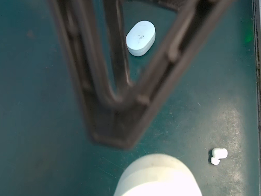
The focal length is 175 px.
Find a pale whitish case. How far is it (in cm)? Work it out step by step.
Location: (141, 38)
Edge pixels: (130, 30), (151, 46)
Apparent size = sqrt((151 - 130)^2 + (46 - 30)^2) = 26 px
Physical size: about 4.6 cm
Distance = focal length * physical size / apparent size = 175 * 4.6 / 26 = 31.0 cm
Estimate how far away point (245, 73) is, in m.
0.30
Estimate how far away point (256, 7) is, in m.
0.33
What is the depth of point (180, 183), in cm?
7.2
